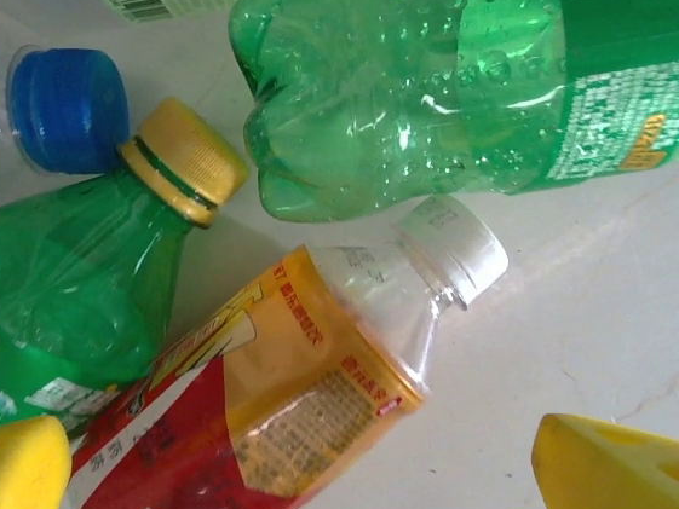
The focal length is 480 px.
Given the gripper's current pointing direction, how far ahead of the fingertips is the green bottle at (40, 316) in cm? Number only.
2.5
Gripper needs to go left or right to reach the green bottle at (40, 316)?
left
